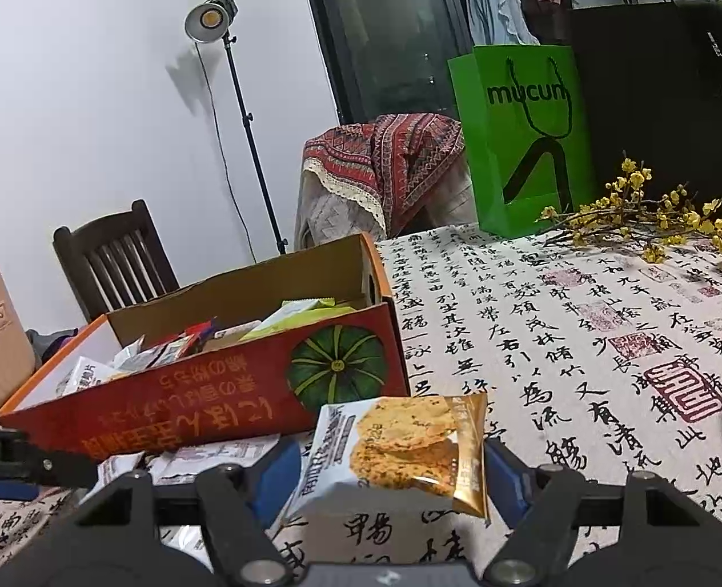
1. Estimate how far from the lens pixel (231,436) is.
Approximately 250 millimetres
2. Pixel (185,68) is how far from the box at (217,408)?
Approximately 1911 millimetres
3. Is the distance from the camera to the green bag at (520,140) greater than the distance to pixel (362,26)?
No
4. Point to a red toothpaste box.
I can't answer that: there isn't a red toothpaste box in the photo.
